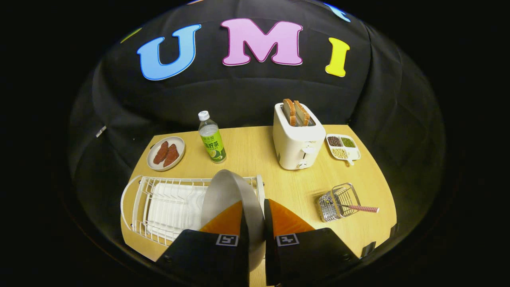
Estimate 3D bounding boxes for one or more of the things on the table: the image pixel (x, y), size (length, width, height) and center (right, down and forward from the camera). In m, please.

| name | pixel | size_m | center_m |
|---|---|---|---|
| white toaster | [296, 147] | [0.169, 0.129, 0.170] | [0.129, -0.004, 0.409] |

